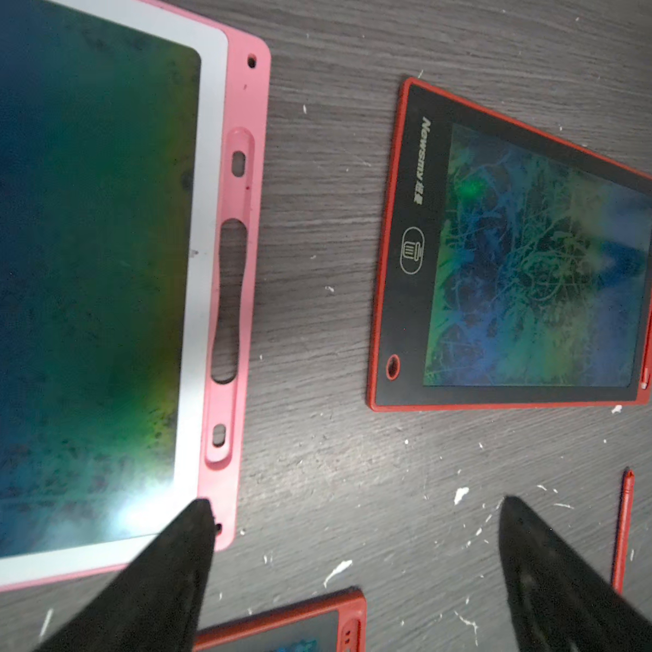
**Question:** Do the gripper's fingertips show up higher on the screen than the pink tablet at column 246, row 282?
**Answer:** No.

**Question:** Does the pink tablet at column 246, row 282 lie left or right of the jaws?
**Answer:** left

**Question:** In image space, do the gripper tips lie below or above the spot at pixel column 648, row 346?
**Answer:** The gripper tips appear below the spot at pixel column 648, row 346 in the image.

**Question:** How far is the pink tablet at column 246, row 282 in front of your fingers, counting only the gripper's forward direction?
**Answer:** 71 millimeters more.

